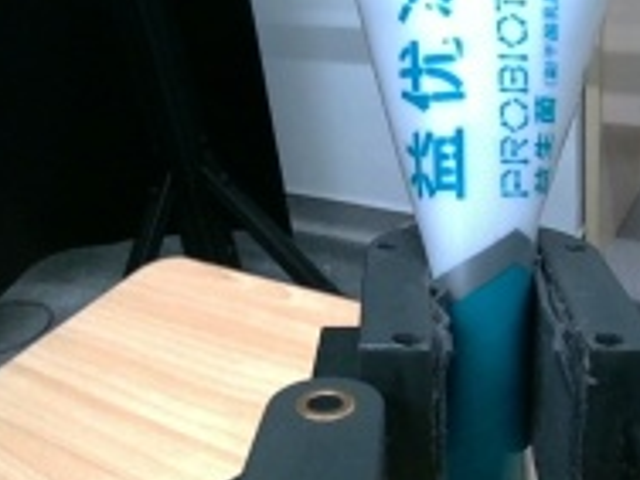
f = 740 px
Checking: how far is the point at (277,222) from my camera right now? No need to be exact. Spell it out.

One hundred fifty-seven centimetres

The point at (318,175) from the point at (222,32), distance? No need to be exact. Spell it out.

Forty-seven centimetres

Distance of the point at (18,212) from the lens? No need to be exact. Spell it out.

One hundred forty-one centimetres

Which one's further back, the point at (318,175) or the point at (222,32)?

The point at (318,175)

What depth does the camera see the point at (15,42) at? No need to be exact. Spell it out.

One hundred thirty-two centimetres

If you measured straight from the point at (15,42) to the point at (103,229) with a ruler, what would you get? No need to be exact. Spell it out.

Forty centimetres

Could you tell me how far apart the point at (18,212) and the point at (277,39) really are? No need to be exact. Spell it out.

Sixty-three centimetres

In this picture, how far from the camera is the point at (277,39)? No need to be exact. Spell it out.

One hundred sixty-two centimetres

